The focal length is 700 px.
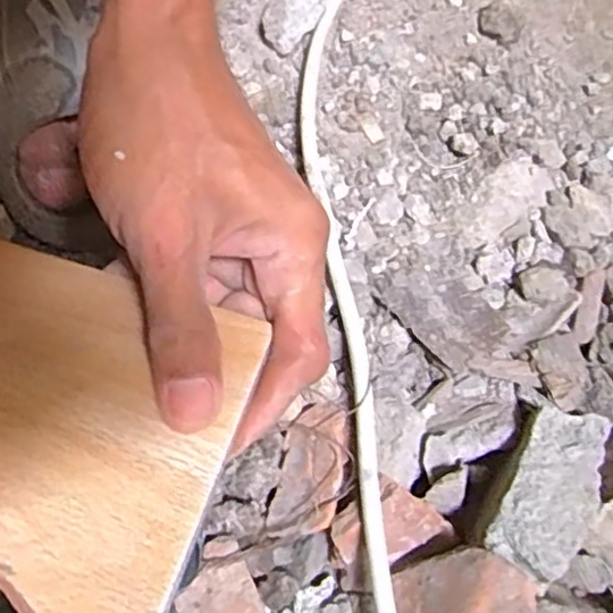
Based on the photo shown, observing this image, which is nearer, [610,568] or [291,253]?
[291,253]

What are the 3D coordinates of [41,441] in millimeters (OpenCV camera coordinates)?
(-92, 47, 240)

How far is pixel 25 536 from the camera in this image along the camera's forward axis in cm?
22.6

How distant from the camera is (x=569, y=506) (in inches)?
12.36

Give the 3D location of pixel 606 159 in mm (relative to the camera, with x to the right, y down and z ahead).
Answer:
(187, -92, 437)

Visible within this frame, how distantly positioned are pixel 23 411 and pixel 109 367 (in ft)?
0.108

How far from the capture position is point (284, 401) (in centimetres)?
25.2

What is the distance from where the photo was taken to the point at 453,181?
1.381ft

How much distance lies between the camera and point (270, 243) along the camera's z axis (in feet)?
0.804

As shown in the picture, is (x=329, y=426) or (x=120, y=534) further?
(x=329, y=426)

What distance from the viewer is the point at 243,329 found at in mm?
260

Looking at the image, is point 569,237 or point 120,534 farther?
point 569,237

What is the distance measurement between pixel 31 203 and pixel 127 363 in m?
0.154

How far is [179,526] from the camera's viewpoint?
0.750ft

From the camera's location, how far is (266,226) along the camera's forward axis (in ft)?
0.801

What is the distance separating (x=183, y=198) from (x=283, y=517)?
0.170 m

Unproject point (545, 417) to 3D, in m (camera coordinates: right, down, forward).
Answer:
(0.114, 0.053, 0.332)

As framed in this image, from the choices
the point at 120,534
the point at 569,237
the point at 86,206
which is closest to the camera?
the point at 120,534

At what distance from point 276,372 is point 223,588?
0.114 metres

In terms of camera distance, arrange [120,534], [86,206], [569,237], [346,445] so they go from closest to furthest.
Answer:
[120,534], [346,445], [86,206], [569,237]

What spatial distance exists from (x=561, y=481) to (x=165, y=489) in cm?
18.6

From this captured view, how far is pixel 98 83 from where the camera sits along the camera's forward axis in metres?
0.232

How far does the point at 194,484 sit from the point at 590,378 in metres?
0.225
